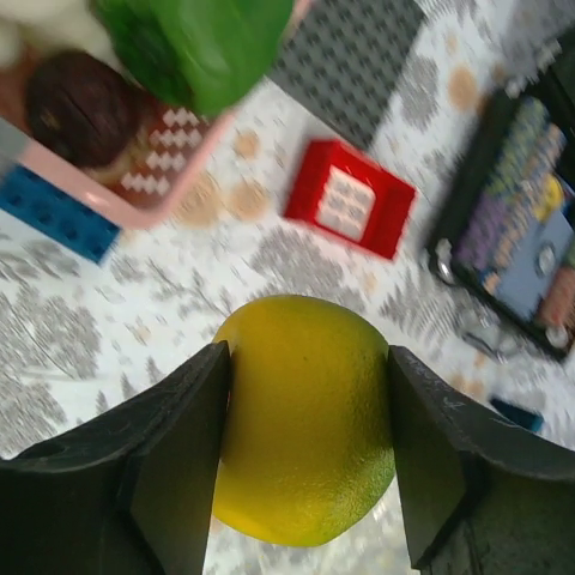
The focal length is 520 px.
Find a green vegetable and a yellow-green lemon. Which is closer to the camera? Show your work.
Green vegetable: at (186, 48), depth: about 21.2 cm
Yellow-green lemon: at (307, 419), depth: about 12.5 cm
Comparison: 12.5 < 21.2
Closer to the camera: yellow-green lemon
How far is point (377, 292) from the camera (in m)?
0.46
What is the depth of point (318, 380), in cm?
12.7
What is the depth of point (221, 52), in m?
0.22
